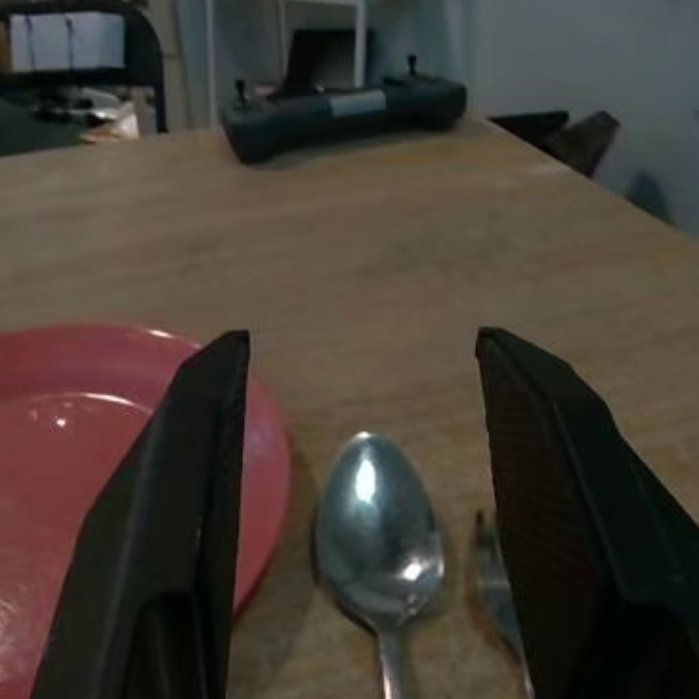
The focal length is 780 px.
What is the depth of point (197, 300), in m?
0.427
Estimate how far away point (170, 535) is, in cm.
6.8
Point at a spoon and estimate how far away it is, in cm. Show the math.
Pixel: (379, 539)
Edges: (333, 599), (444, 547)
Apparent span = sqrt((444 - 333)^2 + (599 - 547)^2) = 123 px
Physical span ≈ 3.8 cm
Depth = focal length * physical span / apparent span = 780 * 3.8 / 123 = 24.1 cm
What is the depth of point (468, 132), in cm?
65.4
